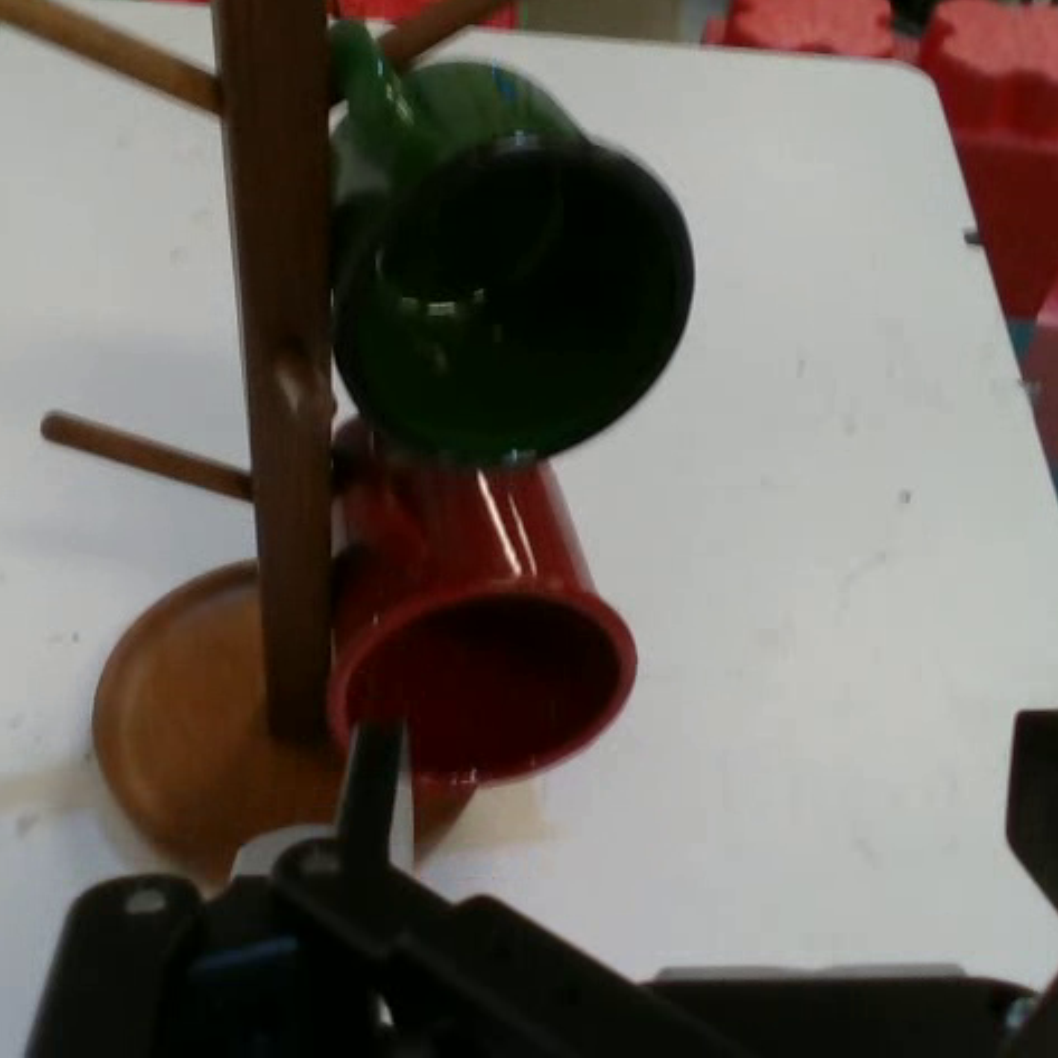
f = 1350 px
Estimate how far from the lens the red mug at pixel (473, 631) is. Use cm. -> Roughly 50.1 cm from the viewpoint.
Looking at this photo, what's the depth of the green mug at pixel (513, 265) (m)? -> I'd say 0.408 m.
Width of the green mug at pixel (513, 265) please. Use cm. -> Close to 8.5 cm.
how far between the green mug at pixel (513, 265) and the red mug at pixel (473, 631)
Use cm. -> I'd say 15.1 cm.
